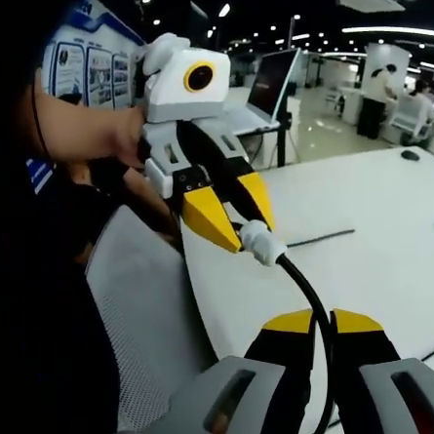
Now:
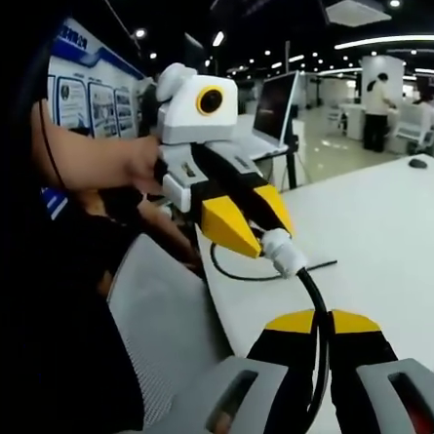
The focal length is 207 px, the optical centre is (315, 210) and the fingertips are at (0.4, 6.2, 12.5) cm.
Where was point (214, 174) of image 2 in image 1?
[198, 158]
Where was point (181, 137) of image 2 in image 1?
[167, 114]
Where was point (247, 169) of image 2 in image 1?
[233, 152]
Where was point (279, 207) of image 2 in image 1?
[261, 197]
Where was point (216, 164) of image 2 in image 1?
[201, 145]
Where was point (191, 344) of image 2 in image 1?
[166, 320]
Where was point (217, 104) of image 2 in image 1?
[207, 81]
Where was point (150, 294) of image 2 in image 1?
[129, 268]
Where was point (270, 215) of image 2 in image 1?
[252, 206]
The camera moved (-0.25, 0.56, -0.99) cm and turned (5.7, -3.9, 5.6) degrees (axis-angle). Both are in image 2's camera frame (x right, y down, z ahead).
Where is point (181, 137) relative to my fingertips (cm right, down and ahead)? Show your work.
Same point in image 1: (167, 114)
Lens distortion: too large to triangulate
Depth ≈ 14.2 cm
Right of the camera ≈ -11.5 cm
Down from the camera ≈ -6.3 cm
Offset = (right, down, depth) - fingertips = (-11.5, -6.3, 14.2) - (0.4, 6.2, 12.5) = (-11.9, -12.5, 1.7) cm
Between the fingers? no
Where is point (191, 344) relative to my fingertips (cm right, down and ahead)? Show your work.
Same point in image 1: (166, 320)
Lens distortion: too large to triangulate
Depth ≈ 21.9 cm
Right of the camera ≈ -18.6 cm
Down from the camera ≈ 20.0 cm
Offset = (right, down, depth) - fingertips = (-18.6, 20.0, 21.9) - (0.4, 6.2, 12.5) = (-19.0, 13.8, 9.4) cm
Between the fingers? no
